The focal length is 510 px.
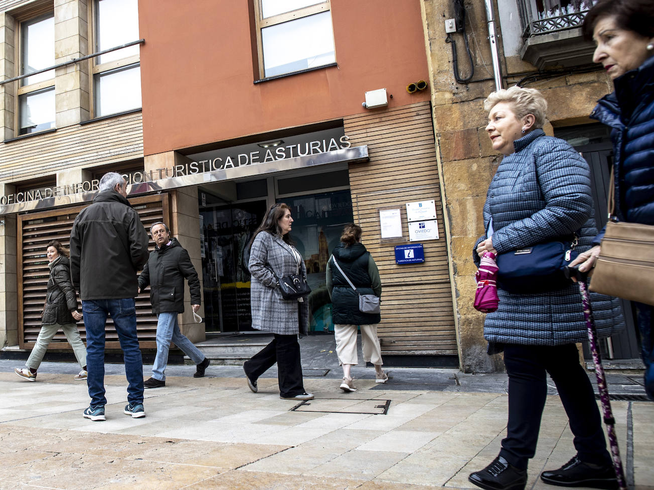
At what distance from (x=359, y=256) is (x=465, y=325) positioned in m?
1.67

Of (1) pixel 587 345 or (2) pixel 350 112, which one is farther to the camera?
(2) pixel 350 112

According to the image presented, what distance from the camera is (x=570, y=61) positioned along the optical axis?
613 centimetres

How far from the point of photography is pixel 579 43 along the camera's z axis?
5914 mm

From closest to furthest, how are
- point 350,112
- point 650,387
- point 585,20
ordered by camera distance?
point 650,387
point 585,20
point 350,112

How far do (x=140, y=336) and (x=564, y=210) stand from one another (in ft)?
24.5

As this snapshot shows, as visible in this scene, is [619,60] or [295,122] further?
[295,122]

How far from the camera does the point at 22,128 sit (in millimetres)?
10464

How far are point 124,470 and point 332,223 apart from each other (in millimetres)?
6986

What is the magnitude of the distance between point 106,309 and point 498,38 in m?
5.62

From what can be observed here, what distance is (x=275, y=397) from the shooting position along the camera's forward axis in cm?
517

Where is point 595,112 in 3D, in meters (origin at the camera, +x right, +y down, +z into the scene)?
(1.11, -0.55, 2.13)

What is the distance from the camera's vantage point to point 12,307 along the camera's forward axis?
382 inches

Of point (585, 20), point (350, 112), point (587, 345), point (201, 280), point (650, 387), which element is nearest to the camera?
point (650, 387)

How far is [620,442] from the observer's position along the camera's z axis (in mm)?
3127

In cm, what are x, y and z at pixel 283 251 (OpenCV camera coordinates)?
(-44, 6, 517)

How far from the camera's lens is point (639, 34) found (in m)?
1.90

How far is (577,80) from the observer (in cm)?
626

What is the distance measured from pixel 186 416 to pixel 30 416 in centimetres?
138

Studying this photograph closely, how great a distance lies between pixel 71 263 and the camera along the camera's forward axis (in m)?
4.44

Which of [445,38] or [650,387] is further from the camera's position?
[445,38]

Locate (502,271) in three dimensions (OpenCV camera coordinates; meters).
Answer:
(0.84, 0.13, 2.45)

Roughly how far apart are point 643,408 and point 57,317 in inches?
264
